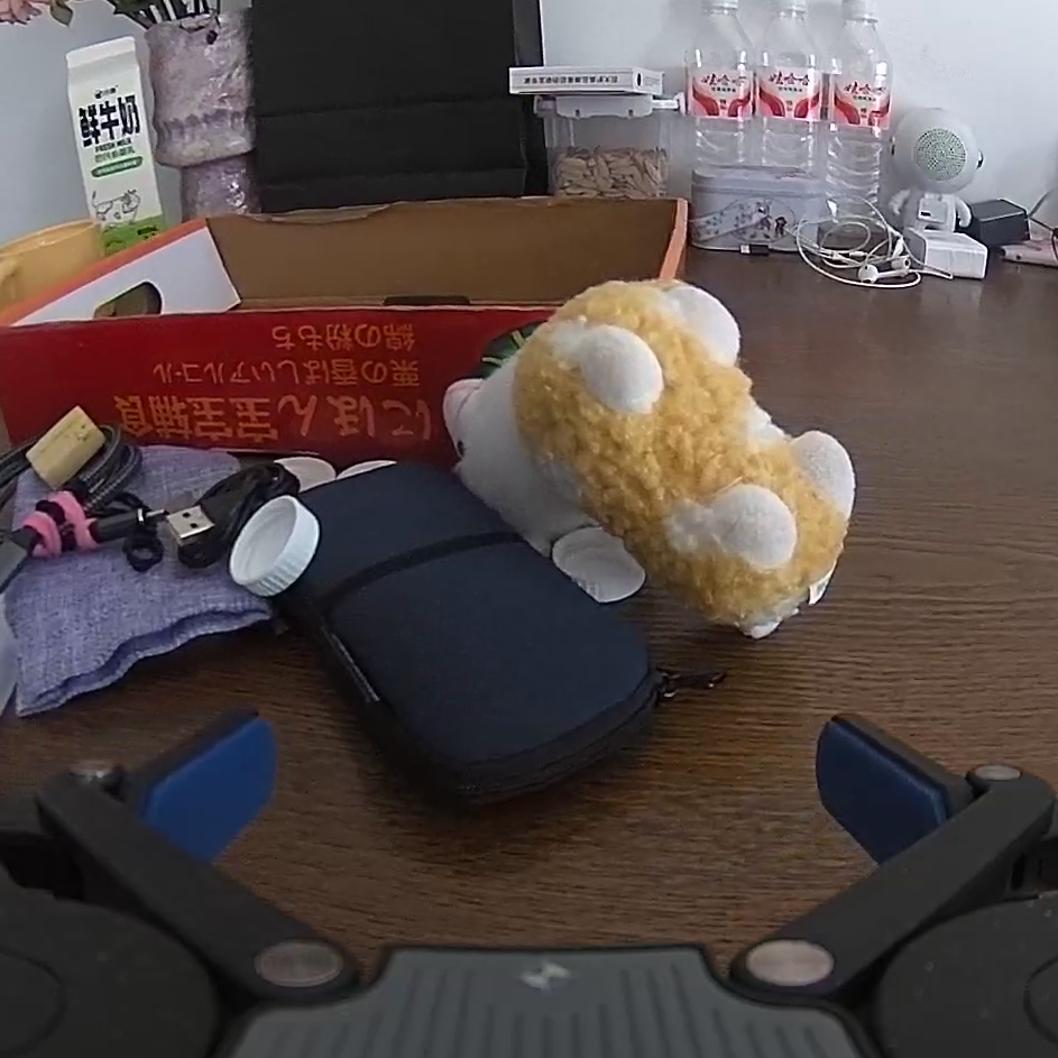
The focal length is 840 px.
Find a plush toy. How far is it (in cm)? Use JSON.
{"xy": [624, 417], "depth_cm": 19.8}
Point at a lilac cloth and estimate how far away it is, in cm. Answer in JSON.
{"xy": [88, 615], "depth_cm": 23.2}
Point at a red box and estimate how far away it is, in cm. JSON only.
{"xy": [256, 331], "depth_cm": 30.4}
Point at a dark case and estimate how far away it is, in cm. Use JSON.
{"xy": [480, 665], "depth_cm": 19.5}
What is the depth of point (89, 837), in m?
0.069
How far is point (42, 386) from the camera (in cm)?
34.1
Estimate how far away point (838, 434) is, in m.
0.353
